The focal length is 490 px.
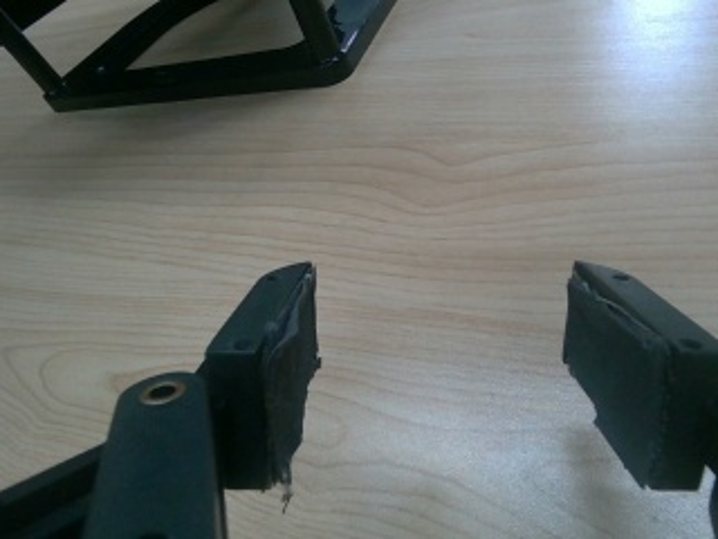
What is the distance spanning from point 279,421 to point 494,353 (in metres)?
0.09

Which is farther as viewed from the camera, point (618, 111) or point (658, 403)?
point (618, 111)

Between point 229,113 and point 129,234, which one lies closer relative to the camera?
point 129,234

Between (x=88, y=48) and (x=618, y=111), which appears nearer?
(x=618, y=111)

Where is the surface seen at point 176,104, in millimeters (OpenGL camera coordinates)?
(-122, 111, -337)

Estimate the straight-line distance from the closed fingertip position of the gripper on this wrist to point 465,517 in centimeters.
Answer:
5.8

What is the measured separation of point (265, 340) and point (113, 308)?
0.575 feet

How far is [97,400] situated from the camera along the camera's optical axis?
0.625 ft

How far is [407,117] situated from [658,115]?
111 mm

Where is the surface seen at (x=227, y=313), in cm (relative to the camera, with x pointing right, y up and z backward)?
(-5.1, -1.7, -19.6)

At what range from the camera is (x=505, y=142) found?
0.20m

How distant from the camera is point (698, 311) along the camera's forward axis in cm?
13.2

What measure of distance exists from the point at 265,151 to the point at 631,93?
17.7 cm

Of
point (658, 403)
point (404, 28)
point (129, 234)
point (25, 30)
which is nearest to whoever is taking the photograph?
point (658, 403)

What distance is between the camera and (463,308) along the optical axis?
0.16m

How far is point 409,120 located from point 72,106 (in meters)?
0.29

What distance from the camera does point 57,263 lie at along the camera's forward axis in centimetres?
25.9

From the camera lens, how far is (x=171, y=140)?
1.002ft

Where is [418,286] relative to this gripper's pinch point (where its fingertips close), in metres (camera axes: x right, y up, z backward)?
(0.003, 0.000, -0.061)

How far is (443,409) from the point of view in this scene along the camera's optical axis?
0.14 m

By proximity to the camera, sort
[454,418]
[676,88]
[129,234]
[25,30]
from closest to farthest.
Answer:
[454,418]
[676,88]
[129,234]
[25,30]

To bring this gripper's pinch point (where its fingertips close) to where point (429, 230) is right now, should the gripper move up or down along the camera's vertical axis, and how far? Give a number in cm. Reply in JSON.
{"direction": "up", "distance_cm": 2.2}

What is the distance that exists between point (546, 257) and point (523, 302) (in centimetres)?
2.0

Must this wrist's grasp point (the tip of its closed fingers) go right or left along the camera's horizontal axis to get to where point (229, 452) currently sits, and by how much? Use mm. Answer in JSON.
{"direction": "left", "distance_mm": 37}

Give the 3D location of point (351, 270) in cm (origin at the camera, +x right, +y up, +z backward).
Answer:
(-0.3, 0.0, -18.8)

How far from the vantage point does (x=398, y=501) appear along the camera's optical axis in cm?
13.0

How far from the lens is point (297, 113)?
0.28 metres
